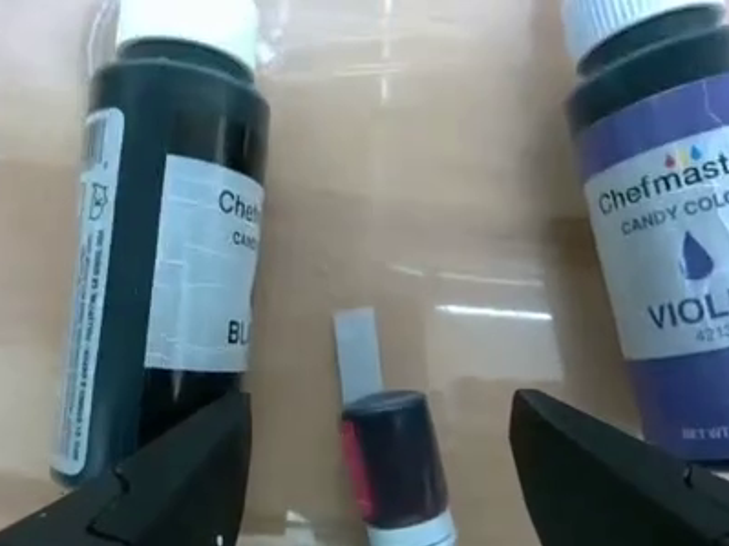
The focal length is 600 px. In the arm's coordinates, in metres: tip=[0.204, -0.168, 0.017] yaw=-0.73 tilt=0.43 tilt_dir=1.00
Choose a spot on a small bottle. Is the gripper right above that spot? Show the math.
Small bottle: at (697, 214)
Spot straight below the gripper: (393, 420)
Gap right in the image ≈ 0.055 m
Gap up in the image ≈ 0.038 m
Image right, in the arm's axes = (cos(yaw), sin(yaw)) = (cos(-0.73), sin(-0.73)) = (0.745, -0.667)
Image up, in the arm's axes = (-sin(yaw), cos(yaw)) = (0.667, 0.745)
Move = gap right × image right + gap up × image up = 0.055 × (0.745, -0.667) + 0.038 × (0.667, 0.745) = (0.066, -0.008) m
New position = tip + move = (0.204, -0.168) + (0.066, -0.008) = (0.270, -0.176) m
Length of the move = √(0.066² + (-0.008)²) = 0.066 m
Lined up (within 0.02 m)? 0.066 ≥ 0.02, so no
